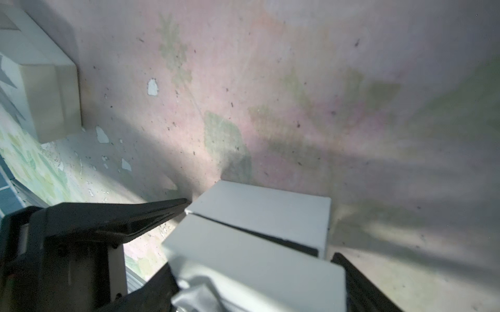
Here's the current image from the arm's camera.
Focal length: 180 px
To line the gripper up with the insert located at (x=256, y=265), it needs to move 0.1 cm right.
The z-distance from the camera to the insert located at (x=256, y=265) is 6.4 cm.
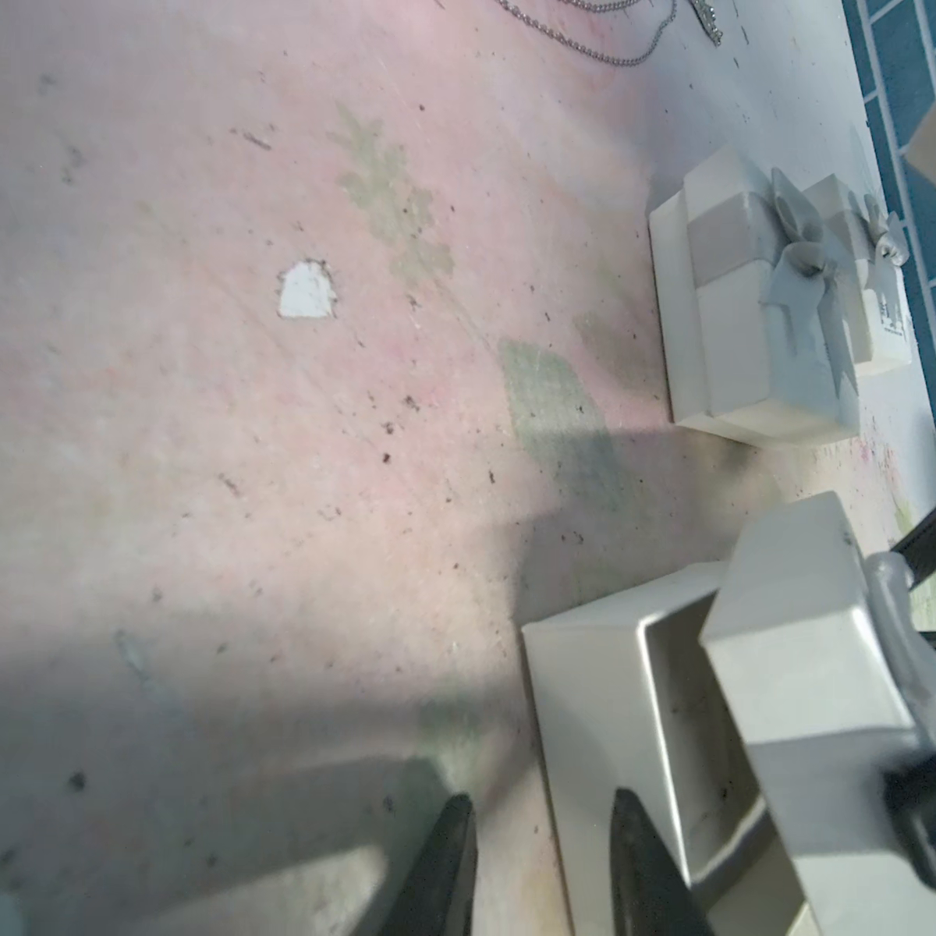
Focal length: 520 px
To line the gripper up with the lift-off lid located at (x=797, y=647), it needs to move 3.7 cm right.
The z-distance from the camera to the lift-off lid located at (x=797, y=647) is 7.6 cm.
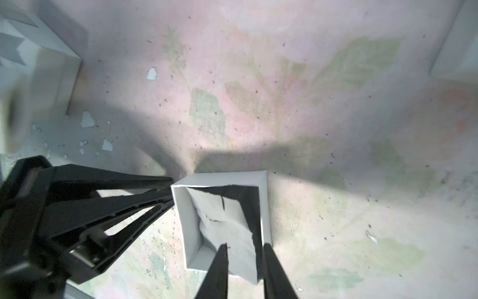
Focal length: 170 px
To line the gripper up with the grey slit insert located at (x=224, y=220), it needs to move 1.3 cm left.
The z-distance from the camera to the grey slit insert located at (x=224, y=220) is 12.7 cm.
